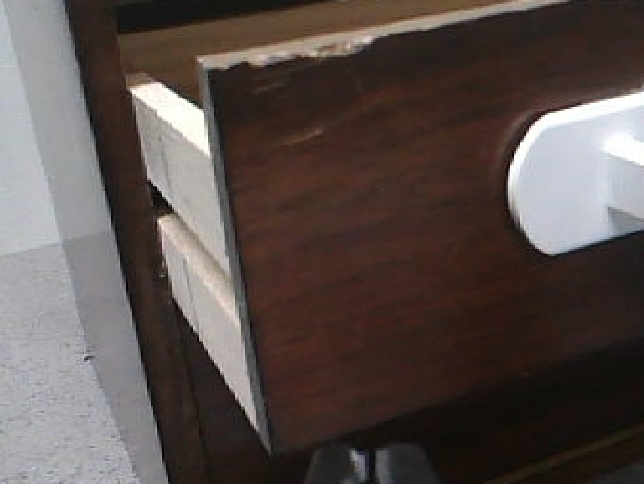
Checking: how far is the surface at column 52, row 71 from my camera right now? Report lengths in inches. 12.1 inches
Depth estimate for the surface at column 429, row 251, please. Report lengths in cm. 18.2 centimeters
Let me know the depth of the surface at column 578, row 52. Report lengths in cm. 18.2 centimeters
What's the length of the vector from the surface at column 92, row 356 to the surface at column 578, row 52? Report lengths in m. 0.392 meters
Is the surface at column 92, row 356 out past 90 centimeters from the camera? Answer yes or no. no
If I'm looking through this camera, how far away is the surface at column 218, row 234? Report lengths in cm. 18.6 centimeters
